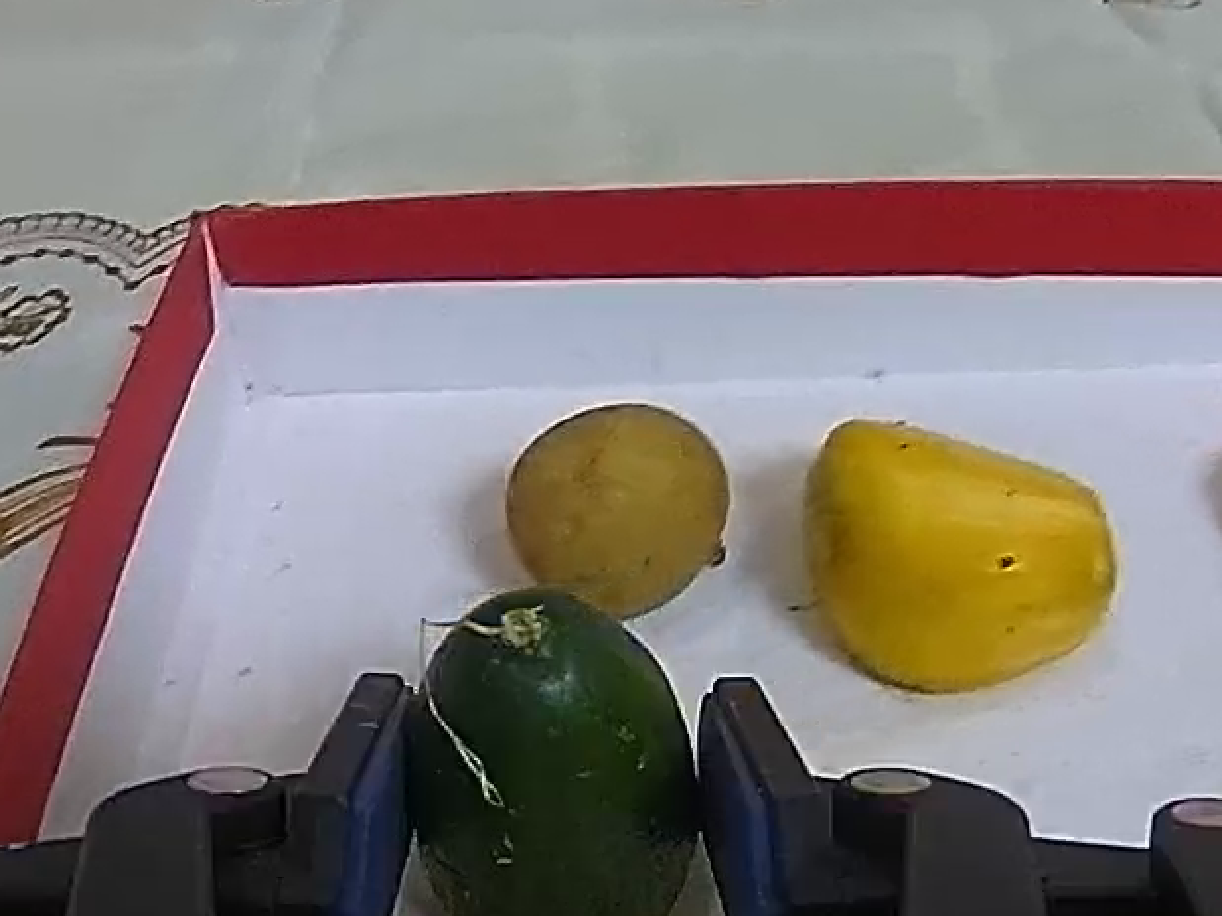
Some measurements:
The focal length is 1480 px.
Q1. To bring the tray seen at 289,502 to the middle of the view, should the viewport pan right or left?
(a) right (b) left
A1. (b) left

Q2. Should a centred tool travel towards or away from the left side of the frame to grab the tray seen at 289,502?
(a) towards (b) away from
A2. (a) towards

